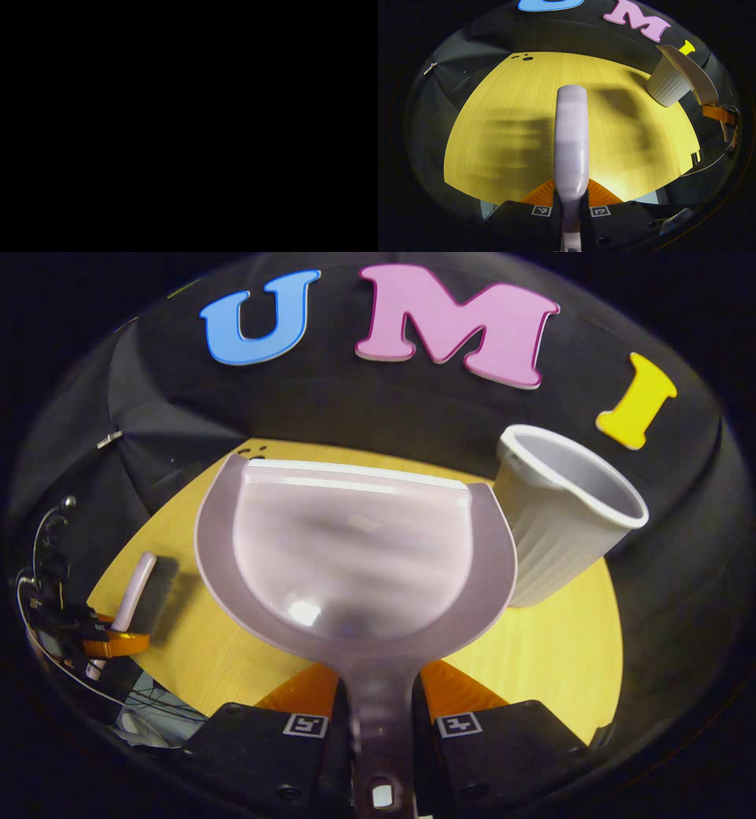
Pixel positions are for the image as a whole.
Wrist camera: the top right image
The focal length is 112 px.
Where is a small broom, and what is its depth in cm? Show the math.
Location: (571, 140)
Endpoints: (553, 168), (589, 168)
Apparent size = 589 - 553 = 36 px
Real size ~ 3.5 cm
Depth = focal length * real size / apparent size = 112 * 3.5 / 36 = 10.9 cm
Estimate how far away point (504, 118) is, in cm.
23.0
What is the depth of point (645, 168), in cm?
21.3
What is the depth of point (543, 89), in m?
0.296
